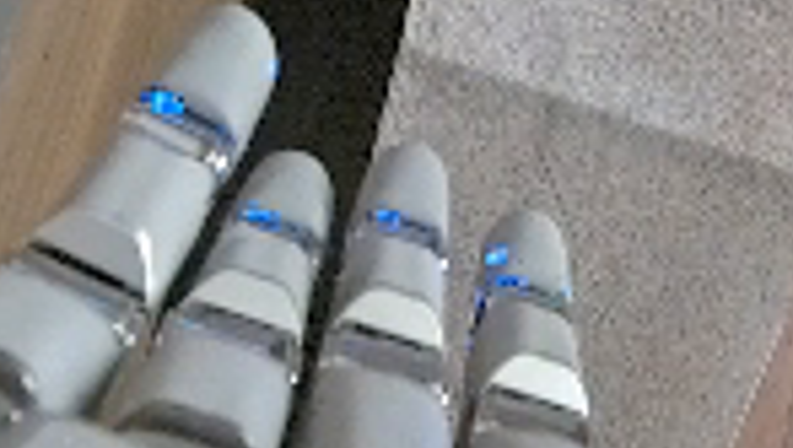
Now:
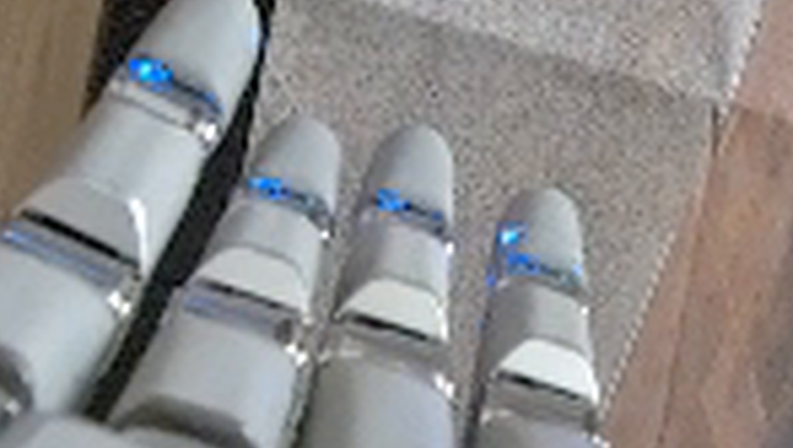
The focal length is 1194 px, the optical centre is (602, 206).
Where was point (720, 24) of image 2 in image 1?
out of view
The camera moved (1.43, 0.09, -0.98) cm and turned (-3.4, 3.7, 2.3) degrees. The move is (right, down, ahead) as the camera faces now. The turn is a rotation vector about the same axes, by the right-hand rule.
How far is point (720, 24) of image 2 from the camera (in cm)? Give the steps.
Same point in image 1: out of view, so can't triangulate
Estimated depth ≈ 52.2 cm
